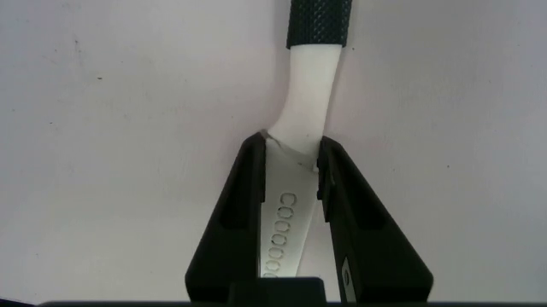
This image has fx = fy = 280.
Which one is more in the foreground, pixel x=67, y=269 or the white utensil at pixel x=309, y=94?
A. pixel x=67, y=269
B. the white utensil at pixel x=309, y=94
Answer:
B. the white utensil at pixel x=309, y=94
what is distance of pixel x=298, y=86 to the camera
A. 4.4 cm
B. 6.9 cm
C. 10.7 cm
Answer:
C. 10.7 cm
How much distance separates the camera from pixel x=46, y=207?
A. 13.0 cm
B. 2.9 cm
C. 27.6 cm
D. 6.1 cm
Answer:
A. 13.0 cm
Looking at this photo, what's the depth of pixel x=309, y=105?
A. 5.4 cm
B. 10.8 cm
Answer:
B. 10.8 cm
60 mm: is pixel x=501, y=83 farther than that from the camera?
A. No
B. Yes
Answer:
B. Yes
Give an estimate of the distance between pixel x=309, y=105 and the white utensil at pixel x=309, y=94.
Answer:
0.4 cm
